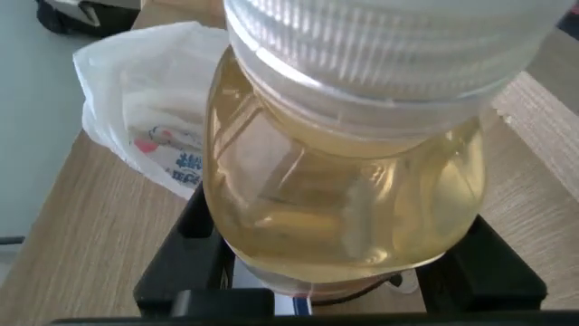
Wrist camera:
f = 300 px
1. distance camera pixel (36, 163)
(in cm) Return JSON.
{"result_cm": 106.6}
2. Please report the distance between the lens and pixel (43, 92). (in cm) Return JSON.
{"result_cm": 126.2}
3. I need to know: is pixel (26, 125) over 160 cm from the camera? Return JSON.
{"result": false}
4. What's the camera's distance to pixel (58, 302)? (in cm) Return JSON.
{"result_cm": 24.2}
